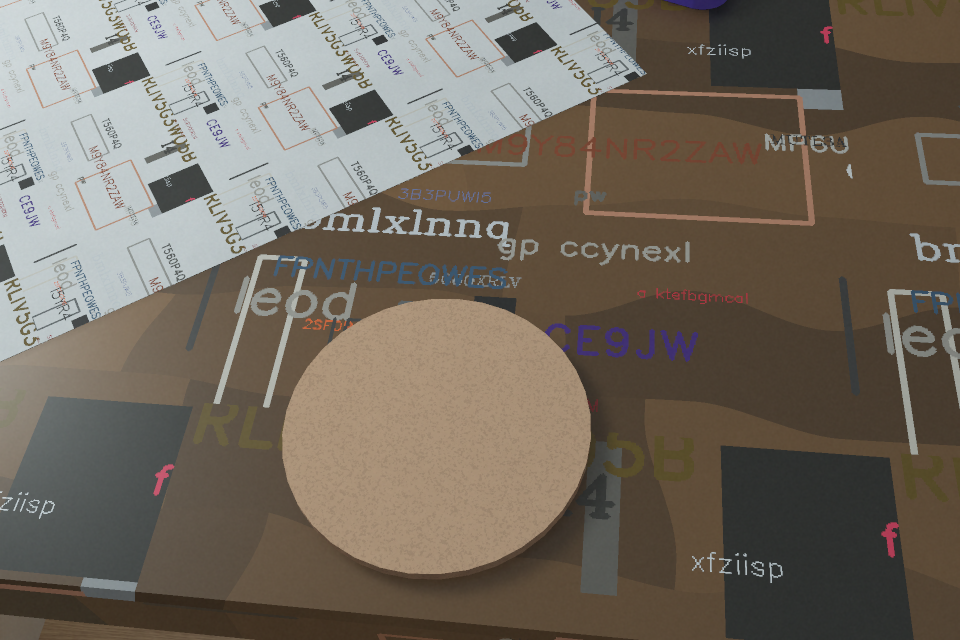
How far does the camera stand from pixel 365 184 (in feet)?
1.11

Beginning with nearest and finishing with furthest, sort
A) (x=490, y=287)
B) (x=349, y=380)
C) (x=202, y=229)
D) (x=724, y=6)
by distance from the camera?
(x=349, y=380), (x=490, y=287), (x=202, y=229), (x=724, y=6)

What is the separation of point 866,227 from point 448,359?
5.61 inches

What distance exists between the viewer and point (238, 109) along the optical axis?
0.36 metres

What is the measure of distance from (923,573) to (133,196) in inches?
10.79

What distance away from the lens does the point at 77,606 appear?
27.3 centimetres

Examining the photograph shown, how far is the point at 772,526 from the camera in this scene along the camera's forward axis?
26.2cm

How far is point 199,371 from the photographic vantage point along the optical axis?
0.30 metres

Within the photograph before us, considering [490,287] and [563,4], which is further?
[563,4]

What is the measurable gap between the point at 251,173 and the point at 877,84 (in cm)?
22.6

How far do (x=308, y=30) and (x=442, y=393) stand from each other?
17.9 cm

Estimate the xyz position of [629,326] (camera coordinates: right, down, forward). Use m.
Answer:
(0.046, 0.002, 0.301)

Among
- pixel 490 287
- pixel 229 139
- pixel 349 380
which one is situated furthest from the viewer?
pixel 229 139

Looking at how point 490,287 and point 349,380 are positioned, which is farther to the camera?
point 490,287

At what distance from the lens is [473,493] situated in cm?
26.8

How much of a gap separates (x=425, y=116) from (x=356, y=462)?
141mm

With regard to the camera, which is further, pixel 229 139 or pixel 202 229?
pixel 229 139

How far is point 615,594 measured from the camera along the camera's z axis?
0.25m

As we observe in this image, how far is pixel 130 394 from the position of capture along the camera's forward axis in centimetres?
29.7

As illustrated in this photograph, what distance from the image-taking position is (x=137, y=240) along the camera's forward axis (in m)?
0.33

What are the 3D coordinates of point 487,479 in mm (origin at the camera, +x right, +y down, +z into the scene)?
(2, 44, 270)

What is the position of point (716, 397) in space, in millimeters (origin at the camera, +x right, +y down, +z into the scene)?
(69, 22, 285)

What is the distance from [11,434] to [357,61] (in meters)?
0.18
